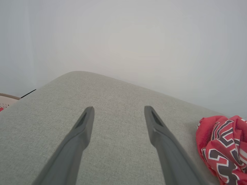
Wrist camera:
<question>The spot at pixel <239, 23> and the garment near <237, 146>: which one is nearer to the camera?
A. the garment near <237, 146> B. the spot at pixel <239, 23></question>
<answer>A</answer>
<question>how far between the spot at pixel <239, 23> and the spot at pixel <104, 113>
A. 13 cm B. 62 cm C. 28 cm</question>
<answer>B</answer>
<question>What's the distance from my viewpoint to the spot at pixel <9, 156>?
A. 19 cm B. 33 cm</question>
<answer>A</answer>
